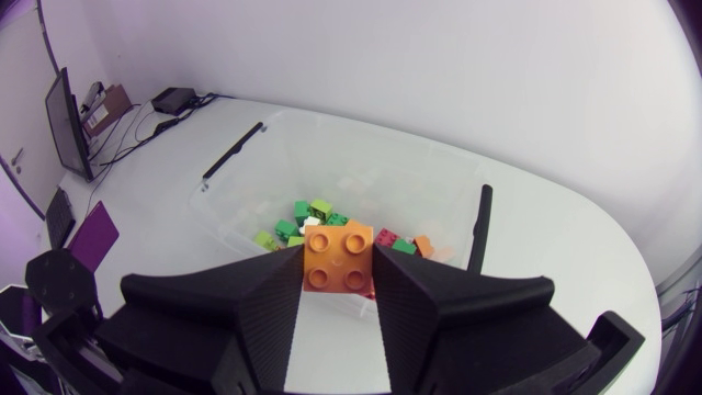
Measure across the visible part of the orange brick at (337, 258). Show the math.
Real span ≈ 2.9 cm
Edges: (336, 292), (339, 226)
Span in the image = sqrt((339 - 336)^2 + (292 - 226)^2) = 66 px
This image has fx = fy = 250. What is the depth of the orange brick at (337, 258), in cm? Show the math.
Distance from the camera = focal length * real span / span in the image = 250 * 2.9 / 66 = 11.0 cm
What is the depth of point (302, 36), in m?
0.501
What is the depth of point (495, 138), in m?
0.462
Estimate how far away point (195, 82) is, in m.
0.817
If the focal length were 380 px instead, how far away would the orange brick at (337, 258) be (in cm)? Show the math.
Distance from the camera = focal length * real span / span in the image = 380 * 2.9 / 66 = 16.7 cm
